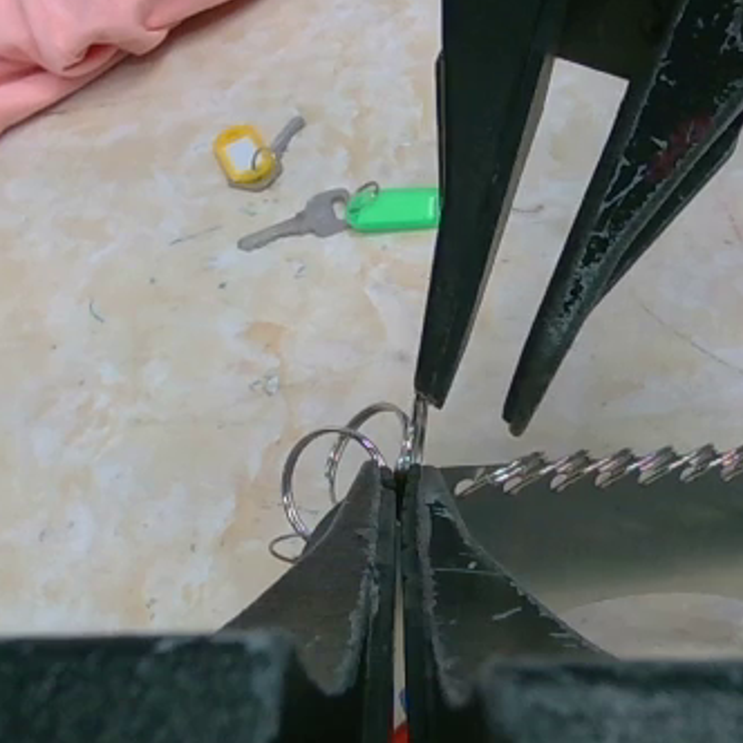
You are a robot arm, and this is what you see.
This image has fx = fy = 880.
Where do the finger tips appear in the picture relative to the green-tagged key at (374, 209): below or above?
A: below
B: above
A
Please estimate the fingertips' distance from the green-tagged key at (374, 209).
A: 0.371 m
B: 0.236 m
B
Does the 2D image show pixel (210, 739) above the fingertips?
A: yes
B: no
B
